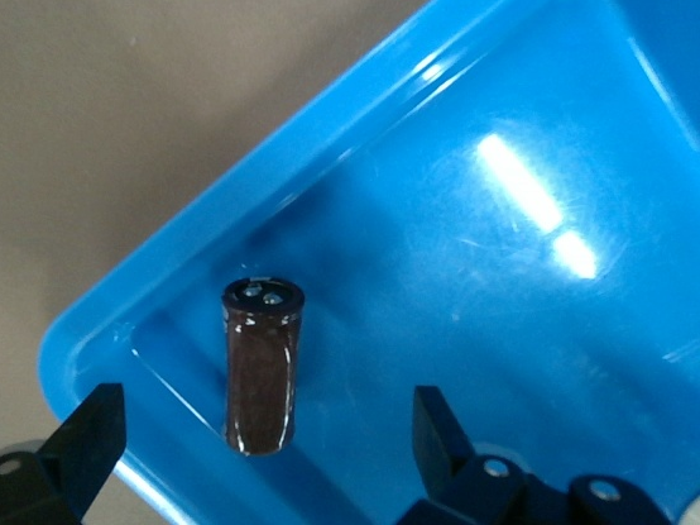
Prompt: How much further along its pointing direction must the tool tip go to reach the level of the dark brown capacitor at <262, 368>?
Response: 6mm

